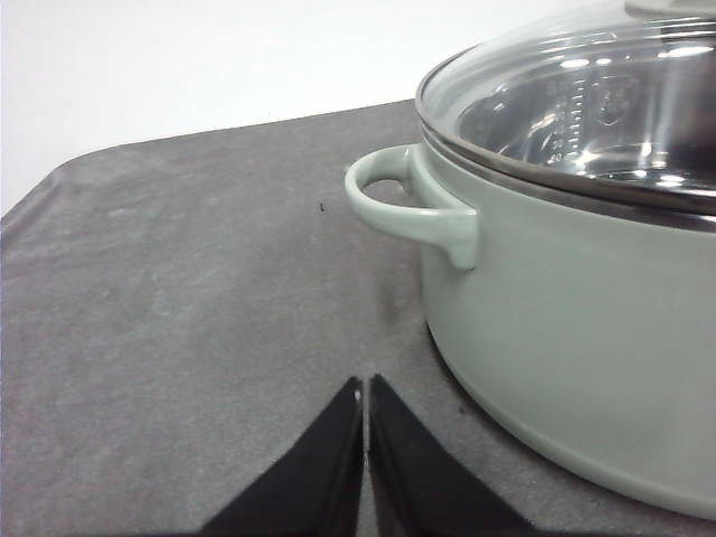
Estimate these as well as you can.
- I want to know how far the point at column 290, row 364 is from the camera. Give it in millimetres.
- About 311 mm
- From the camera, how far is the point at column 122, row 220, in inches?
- About 20.3 in
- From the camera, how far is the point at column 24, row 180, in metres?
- About 0.725 m
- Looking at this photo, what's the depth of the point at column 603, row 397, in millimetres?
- About 171 mm
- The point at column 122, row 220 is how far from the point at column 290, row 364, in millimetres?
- About 306 mm
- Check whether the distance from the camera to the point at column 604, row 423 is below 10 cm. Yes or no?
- No
